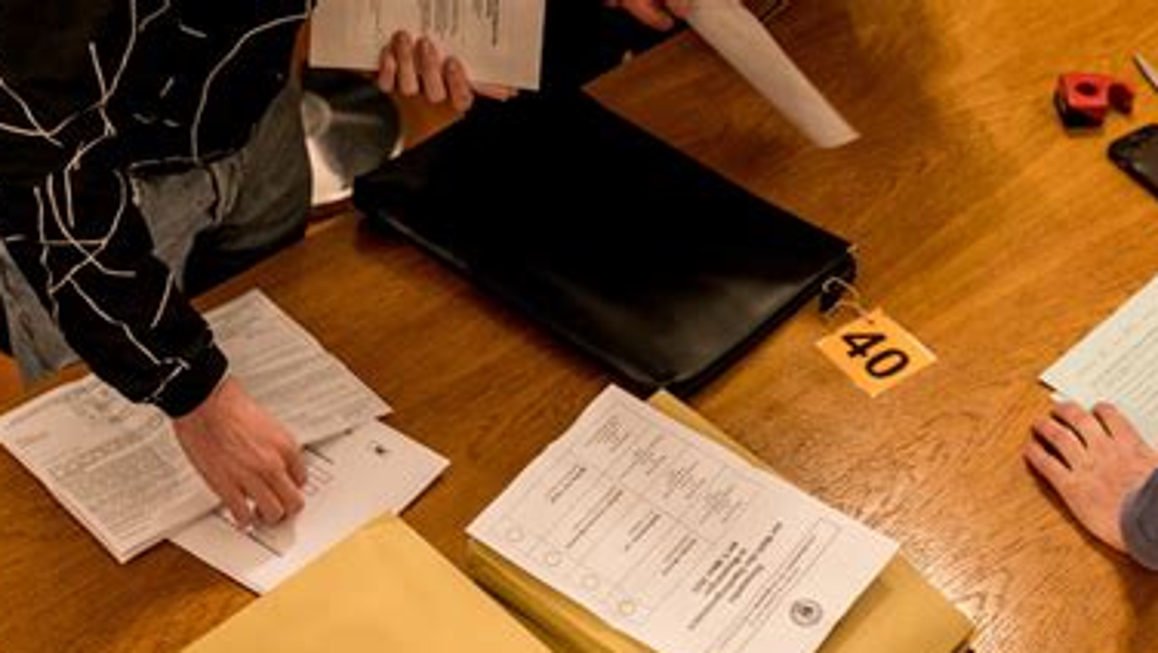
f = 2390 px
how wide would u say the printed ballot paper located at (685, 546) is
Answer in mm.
The printed ballot paper located at (685, 546): about 170 millimetres.
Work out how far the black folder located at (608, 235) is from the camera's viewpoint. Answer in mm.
The depth is 2158 millimetres.
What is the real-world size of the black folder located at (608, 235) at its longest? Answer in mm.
Maybe 391 millimetres.
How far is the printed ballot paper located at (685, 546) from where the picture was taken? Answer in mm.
About 1938 millimetres from the camera.
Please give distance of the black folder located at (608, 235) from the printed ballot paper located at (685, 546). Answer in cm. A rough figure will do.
Best guess: 36 centimetres.
